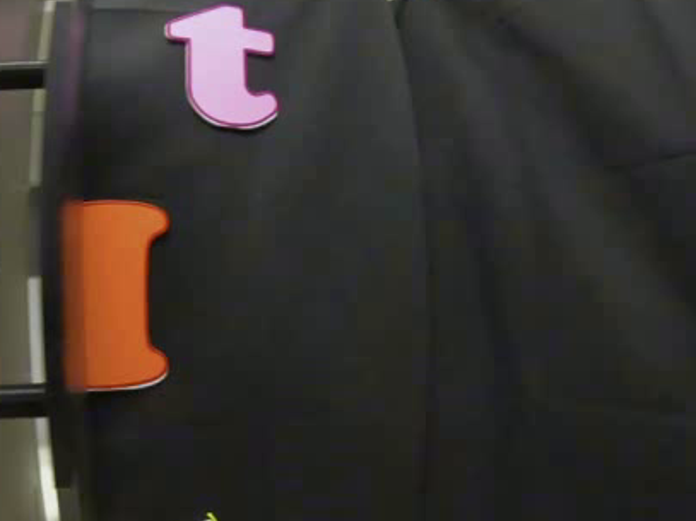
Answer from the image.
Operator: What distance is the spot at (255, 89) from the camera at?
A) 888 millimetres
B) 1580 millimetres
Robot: A
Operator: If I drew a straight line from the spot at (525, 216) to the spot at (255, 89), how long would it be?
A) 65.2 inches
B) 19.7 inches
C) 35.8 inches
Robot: B
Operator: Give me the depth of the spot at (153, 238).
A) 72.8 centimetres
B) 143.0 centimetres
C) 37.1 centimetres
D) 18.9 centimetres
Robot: A
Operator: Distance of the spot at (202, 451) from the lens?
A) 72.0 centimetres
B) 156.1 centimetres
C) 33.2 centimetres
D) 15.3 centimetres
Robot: A
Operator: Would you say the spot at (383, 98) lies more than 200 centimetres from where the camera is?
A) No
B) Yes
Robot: A
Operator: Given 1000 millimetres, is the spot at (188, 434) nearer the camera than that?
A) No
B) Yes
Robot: B
